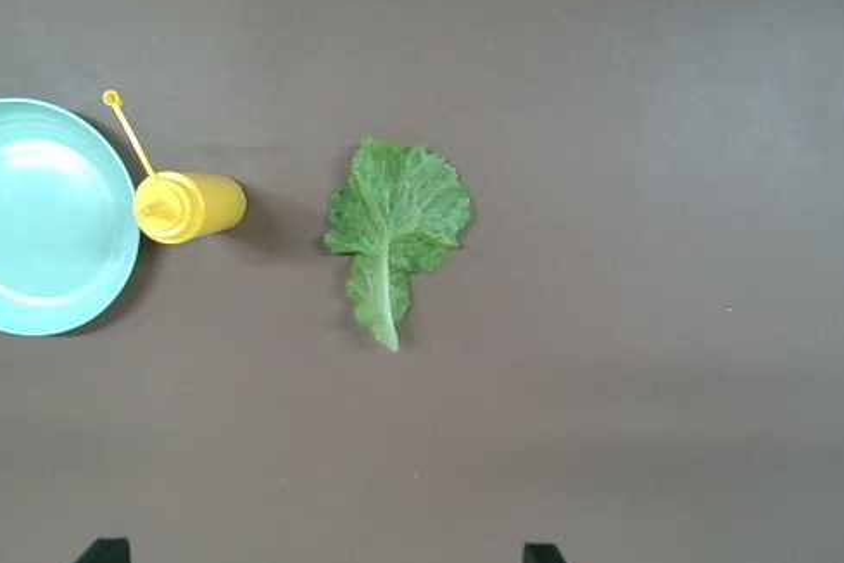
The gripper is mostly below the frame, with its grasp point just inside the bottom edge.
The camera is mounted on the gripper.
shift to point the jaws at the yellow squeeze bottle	4.2 inches to the left; 3.9 inches up
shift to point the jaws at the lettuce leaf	1.1 inches to the right; 3.4 inches up
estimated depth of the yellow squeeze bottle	17.2 inches
